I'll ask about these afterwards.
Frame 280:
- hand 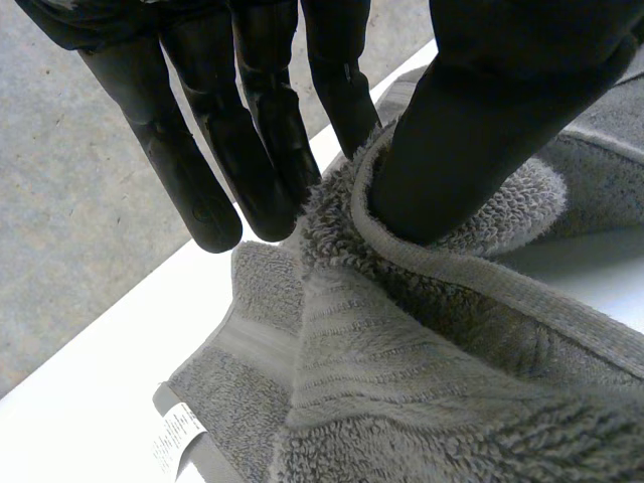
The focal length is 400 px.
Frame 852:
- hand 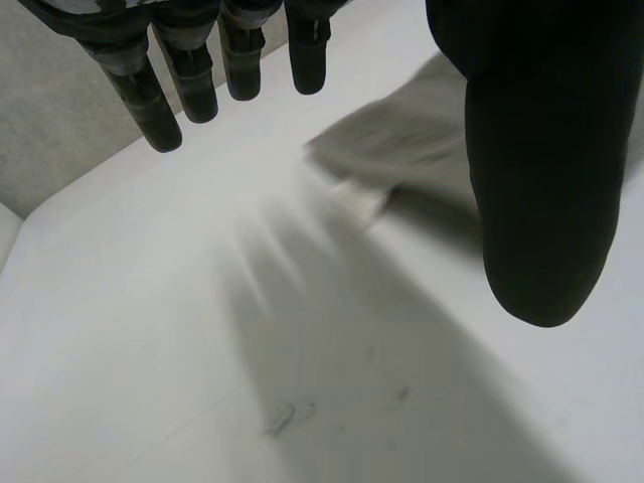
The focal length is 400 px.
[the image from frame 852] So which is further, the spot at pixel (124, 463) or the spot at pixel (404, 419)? The spot at pixel (124, 463)
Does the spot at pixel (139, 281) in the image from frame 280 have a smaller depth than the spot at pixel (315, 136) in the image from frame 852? No
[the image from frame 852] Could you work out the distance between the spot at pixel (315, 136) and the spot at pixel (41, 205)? 48.2 centimetres
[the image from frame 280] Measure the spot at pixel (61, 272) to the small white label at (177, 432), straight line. 46.2 centimetres
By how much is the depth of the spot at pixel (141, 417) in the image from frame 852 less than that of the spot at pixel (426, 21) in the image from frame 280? 66.1 centimetres
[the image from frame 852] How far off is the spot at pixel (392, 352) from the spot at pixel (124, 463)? 14.1 centimetres
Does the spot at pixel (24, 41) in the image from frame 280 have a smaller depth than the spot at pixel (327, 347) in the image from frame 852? No
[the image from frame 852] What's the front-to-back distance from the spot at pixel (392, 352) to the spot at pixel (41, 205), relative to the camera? 41.8 centimetres
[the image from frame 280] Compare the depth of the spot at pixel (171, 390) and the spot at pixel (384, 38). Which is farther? The spot at pixel (384, 38)
